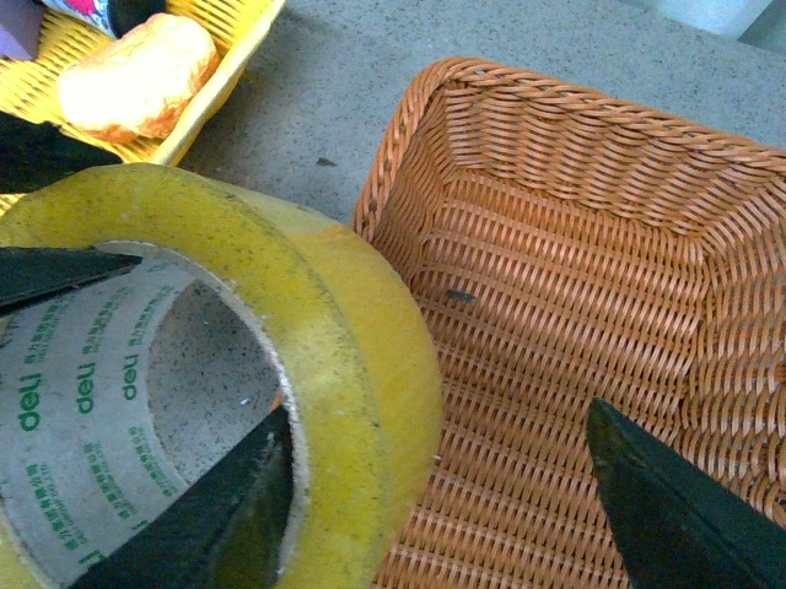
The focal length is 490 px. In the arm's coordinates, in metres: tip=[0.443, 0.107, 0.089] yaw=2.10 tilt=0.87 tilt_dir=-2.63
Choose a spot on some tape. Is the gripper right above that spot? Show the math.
Tape: pixel (334, 319)
Spot straight below the gripper: (431, 411)
Error right in the image ≈ -0.018 m
Error up in the image ≈ 0.012 m
Image right, in the arm's axes = (cos(yaw), sin(yaw)) = (cos(2.10), sin(2.10)) = (-0.505, 0.863)
Image up, in the arm's axes = (-sin(yaw), cos(yaw)) = (-0.863, -0.505)
Move = error right × image right + error up × image up = -0.018 × (-0.505, 0.863) + 0.012 × (-0.863, -0.505) = (-0.001, -0.022) m
New position = tip + move = (0.443, 0.107) + (-0.001, -0.022) = (0.442, 0.085) m
Distance to move = √((-0.001)² + (-0.022)²) = 0.022 m
Lined up (within 0.02 m)? 0.022 ≥ 0.02, so no
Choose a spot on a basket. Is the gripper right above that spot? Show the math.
Basket: pixel (585, 242)
Spot straight below the gripper: (431, 411)
Error right in the image ≈ 0.111 m
Error up in the image ≈ 0.122 m
Image right, in the arm's axes = (cos(yaw), sin(yaw)) = (cos(2.10), sin(2.10)) = (-0.505, 0.863)
Image up, in the arm's axes = (-sin(yaw), cos(yaw)) = (-0.863, -0.505)
Move = error right × image right + error up × image up = 0.111 × (-0.505, 0.863) + 0.122 × (-0.863, -0.505) = (-0.161, 0.034) m
New position = tip + move = (0.443, 0.107) + (-0.161, 0.034) = (0.282, 0.141) m
Distance to move = √((-0.161)² + 0.034²) = 0.165 m
Lined up (within 0.02 m)? 0.165 ≥ 0.02, so no
